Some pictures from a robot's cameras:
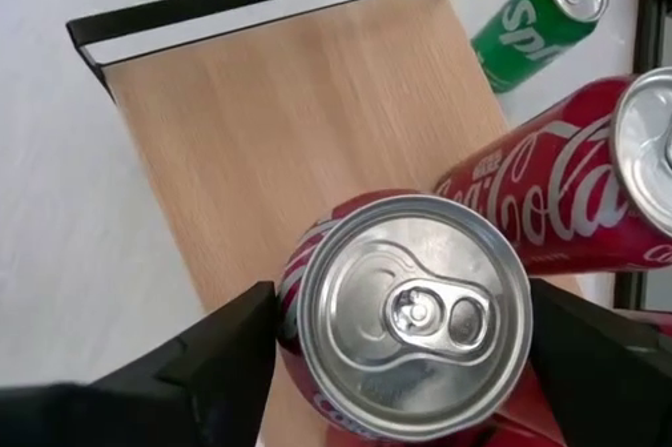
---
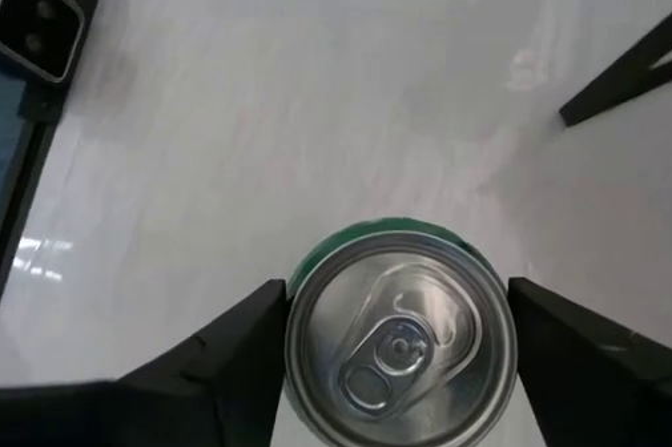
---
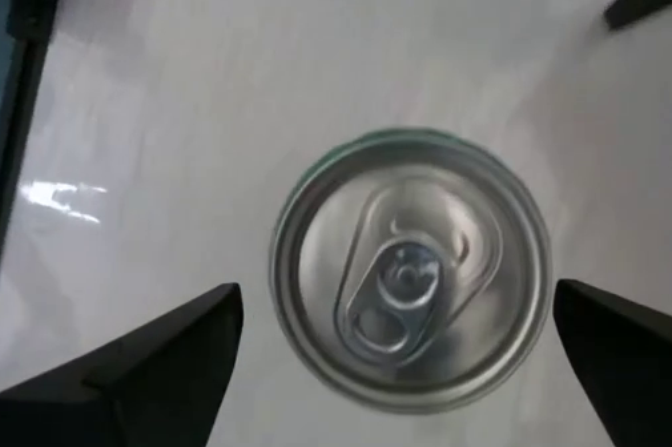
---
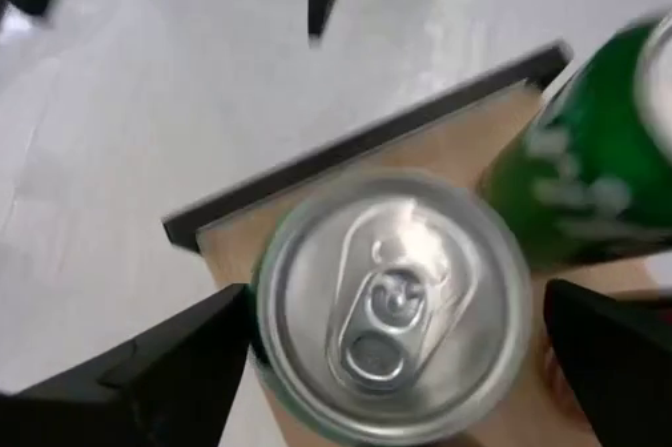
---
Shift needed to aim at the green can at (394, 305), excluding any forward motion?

0.3 centimeters to the left and 1.4 centimeters up

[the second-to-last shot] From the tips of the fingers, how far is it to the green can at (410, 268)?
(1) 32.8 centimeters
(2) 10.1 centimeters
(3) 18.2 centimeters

2

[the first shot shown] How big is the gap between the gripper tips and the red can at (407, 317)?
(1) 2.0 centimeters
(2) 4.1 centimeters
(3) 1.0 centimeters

3

